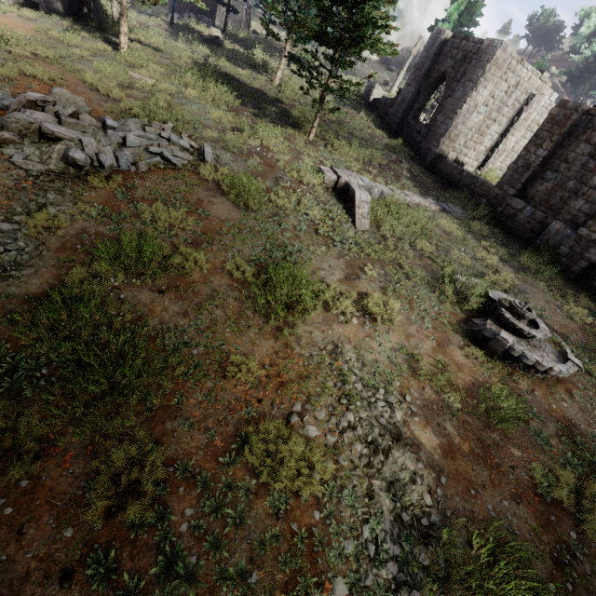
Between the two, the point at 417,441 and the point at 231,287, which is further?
the point at 231,287

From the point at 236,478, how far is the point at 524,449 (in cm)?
613

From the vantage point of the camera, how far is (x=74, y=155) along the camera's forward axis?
7.89 m

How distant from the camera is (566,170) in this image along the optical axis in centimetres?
1384

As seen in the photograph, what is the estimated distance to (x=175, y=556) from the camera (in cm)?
388

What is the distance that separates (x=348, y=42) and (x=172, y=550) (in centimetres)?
1823

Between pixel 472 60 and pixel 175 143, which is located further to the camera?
pixel 472 60

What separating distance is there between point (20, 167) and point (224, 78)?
14.8m

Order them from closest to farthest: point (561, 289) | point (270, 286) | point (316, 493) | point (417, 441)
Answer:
point (316, 493) → point (417, 441) → point (270, 286) → point (561, 289)

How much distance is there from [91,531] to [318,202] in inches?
423

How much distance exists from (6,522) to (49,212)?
6.07 meters

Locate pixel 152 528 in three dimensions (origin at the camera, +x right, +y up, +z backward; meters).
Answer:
(-1.98, -3.13, -4.05)

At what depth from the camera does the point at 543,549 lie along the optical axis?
505 cm

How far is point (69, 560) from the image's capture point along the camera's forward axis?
12.0 ft

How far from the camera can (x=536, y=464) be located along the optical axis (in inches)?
242

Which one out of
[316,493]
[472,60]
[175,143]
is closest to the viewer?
[316,493]

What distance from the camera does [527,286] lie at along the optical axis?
11.7m

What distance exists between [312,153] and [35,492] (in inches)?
577

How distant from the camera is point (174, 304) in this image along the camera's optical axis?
6.55m

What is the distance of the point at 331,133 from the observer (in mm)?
17359

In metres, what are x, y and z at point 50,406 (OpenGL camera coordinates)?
(-3.82, -1.68, -4.61)

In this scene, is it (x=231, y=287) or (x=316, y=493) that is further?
(x=231, y=287)

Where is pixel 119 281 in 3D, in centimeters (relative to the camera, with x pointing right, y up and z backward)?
(-363, 33, -606)
